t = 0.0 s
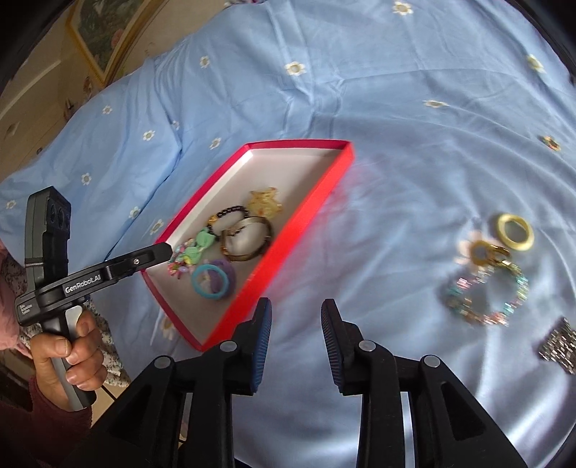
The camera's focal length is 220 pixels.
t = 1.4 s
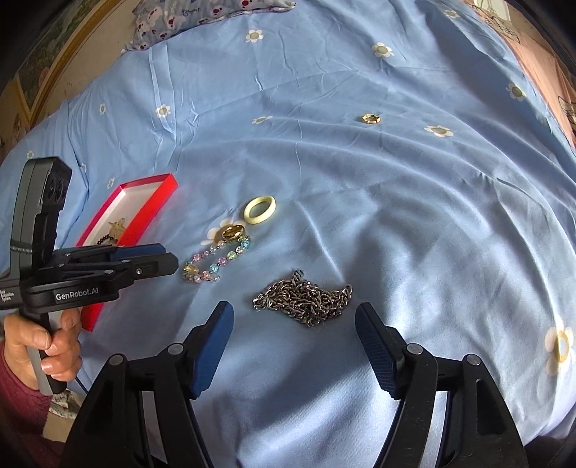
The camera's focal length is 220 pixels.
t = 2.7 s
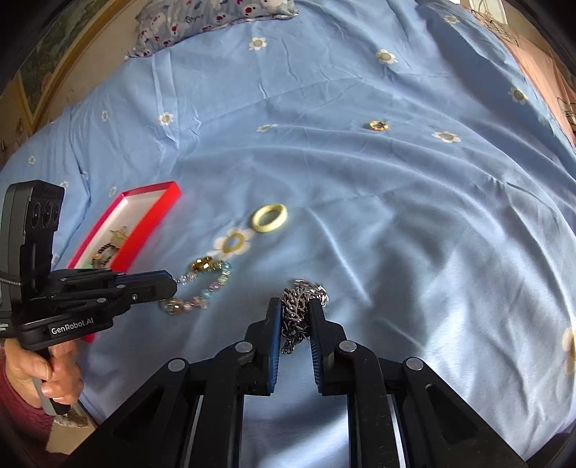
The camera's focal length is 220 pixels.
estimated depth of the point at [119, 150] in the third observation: 52.5 centimetres.
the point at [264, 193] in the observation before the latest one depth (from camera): 24.5 centimetres.
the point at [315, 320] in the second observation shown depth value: 13.3 centimetres.
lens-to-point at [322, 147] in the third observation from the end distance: 28.7 centimetres.
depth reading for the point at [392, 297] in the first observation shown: 14.0 centimetres.
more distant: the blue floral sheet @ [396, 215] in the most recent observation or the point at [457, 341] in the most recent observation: The blue floral sheet @ [396, 215] in the most recent observation.
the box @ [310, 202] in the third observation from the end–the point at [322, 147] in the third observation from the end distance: 12.1 centimetres.
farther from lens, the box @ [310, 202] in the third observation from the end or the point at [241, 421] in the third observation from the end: The box @ [310, 202] in the third observation from the end.
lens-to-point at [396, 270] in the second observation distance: 13.3 centimetres.
